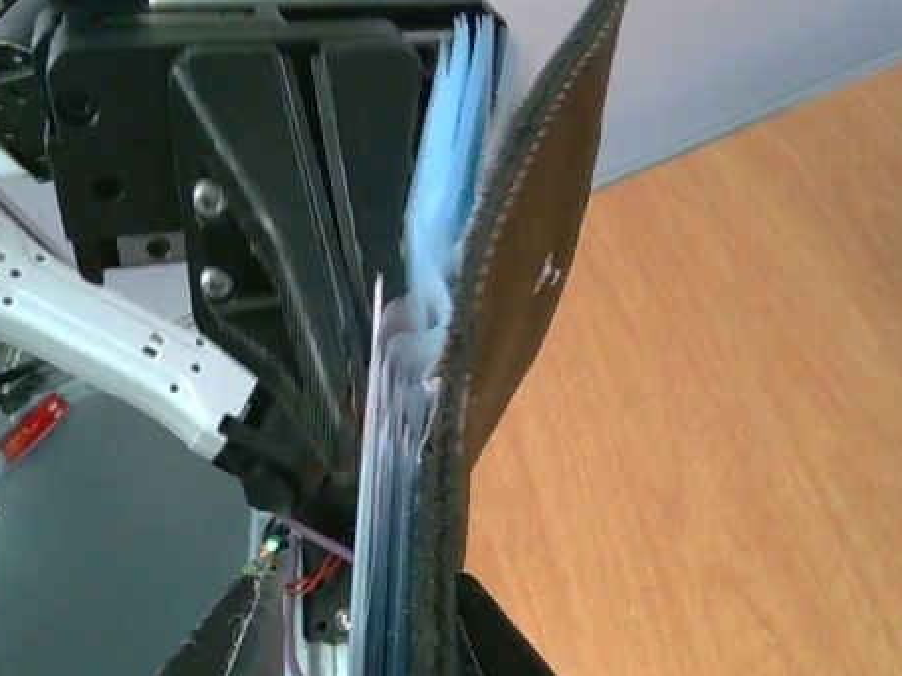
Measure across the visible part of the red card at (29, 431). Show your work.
Physical size ≈ 8.9 cm
Opposite edges: (3, 457), (62, 399)
Size in pixels = √((62 - 3)² + (457 - 399)²) = 83 px
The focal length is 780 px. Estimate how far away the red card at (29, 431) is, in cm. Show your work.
Distance = focal length · physical size / size in pixels = 780 · 8.9 / 83 = 83.6 cm
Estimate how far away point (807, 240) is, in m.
0.547
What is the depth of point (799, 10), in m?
0.654
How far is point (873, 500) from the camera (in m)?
0.423
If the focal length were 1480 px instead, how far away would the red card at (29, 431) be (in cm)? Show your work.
Distance = focal length · physical size / size in pixels = 1480 · 8.9 / 83 = 158.7 cm
